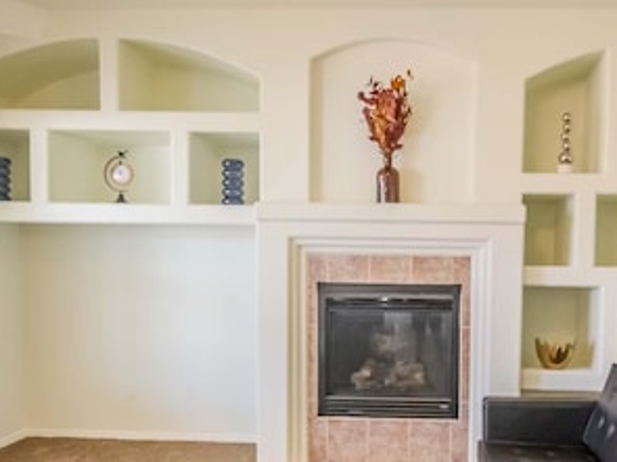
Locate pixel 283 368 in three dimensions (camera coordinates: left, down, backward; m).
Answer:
(0.14, 0.85, -3.63)

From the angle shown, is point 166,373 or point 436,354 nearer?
point 436,354

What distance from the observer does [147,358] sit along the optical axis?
173 inches

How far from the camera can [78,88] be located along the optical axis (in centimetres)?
464

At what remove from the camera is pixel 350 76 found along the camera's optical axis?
12.8 feet

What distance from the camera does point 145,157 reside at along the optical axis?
4.53 metres

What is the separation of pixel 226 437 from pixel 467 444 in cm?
174

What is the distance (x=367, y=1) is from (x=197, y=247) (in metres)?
1.97

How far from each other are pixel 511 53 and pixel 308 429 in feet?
8.53

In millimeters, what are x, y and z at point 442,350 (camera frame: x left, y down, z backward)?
(-843, 746, -3600)

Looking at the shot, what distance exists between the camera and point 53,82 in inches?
185

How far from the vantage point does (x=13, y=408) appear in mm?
4406

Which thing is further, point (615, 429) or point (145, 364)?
point (145, 364)

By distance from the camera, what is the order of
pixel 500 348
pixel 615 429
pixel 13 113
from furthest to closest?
pixel 13 113
pixel 500 348
pixel 615 429

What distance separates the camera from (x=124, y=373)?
14.5ft

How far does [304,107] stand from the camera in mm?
3817

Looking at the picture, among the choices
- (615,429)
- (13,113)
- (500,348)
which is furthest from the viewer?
(13,113)

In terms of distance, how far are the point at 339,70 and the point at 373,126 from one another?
490 millimetres

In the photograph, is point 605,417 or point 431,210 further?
point 431,210

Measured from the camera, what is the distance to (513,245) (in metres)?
3.46

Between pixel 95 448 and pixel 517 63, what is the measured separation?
12.2ft

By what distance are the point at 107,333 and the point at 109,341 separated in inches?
2.4

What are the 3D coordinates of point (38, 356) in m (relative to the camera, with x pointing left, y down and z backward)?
(1.91, 0.93, -4.54)
